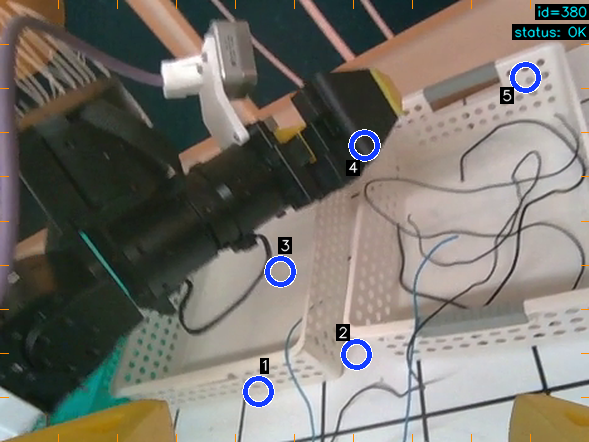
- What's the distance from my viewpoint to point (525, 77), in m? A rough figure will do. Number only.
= 0.50
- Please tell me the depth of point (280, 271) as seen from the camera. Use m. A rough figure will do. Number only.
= 0.62
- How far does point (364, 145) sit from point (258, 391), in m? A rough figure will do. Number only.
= 0.32
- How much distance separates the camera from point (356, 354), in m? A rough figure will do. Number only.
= 0.48
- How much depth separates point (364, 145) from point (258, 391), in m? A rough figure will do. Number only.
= 0.22
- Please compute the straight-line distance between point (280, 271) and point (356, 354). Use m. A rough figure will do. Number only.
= 0.18
